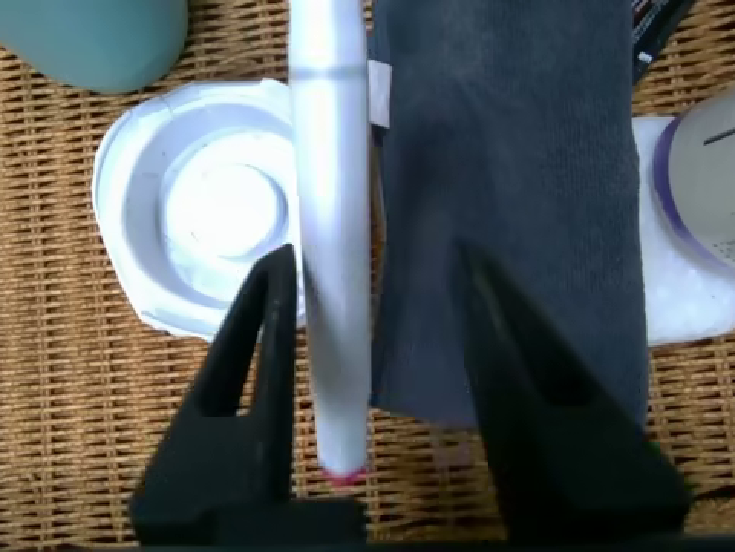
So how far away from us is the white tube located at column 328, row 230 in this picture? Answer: 4.2 inches
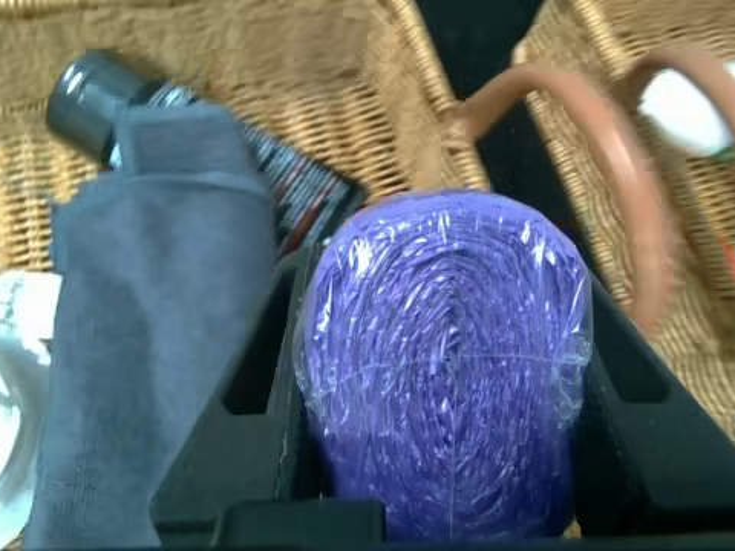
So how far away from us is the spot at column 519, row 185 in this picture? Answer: 10.7 inches
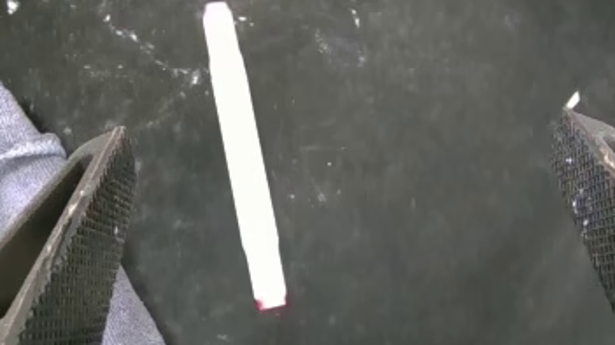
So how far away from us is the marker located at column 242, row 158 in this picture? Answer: 10.7 inches
